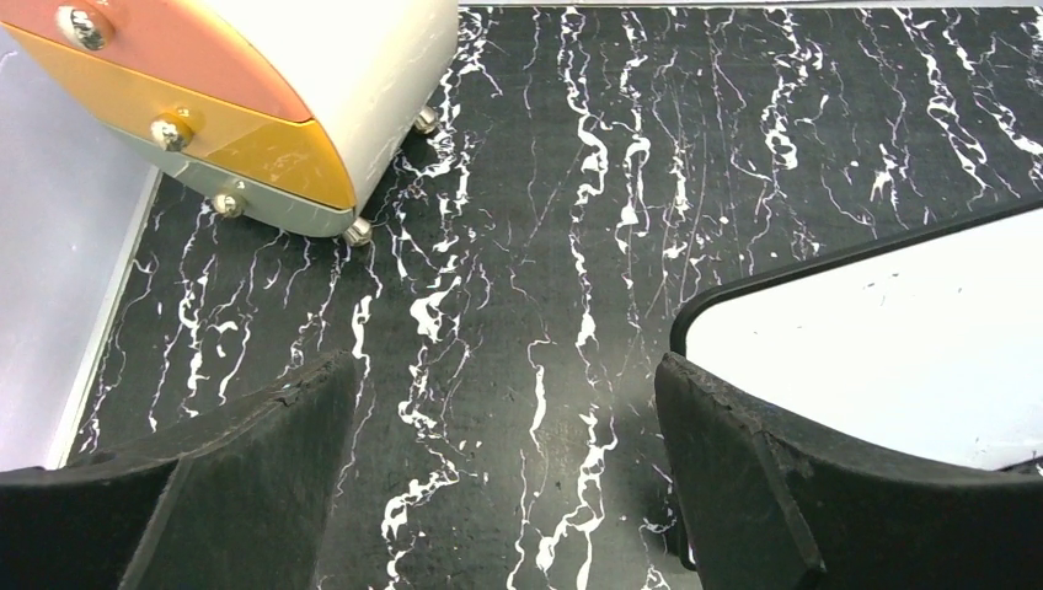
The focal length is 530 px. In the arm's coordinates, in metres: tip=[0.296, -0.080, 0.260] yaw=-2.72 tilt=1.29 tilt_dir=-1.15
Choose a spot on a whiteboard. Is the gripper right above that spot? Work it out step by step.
Whiteboard: at (888, 344)
Where the gripper would land: (514, 466)
Error right in the image ≈ 0.181 m
Error up in the image ≈ 0.037 m
Image right, in the arm's axes = (cos(yaw), sin(yaw)) = (cos(-2.72), sin(-2.72)) = (-0.912, -0.409)
Image up, in the arm's axes = (-sin(yaw), cos(yaw)) = (0.409, -0.912)
Move = error right × image right + error up × image up = 0.181 × (-0.912, -0.409) + 0.037 × (0.409, -0.912) = (-0.150, -0.108) m
Goal = tip + move = (0.296, -0.080) + (-0.150, -0.108) = (0.146, -0.188) m
Length of the move = √((-0.150)² + (-0.108)²) = 0.185 m
Lined up (within 0.02 m)? 0.185 ≥ 0.02, so no
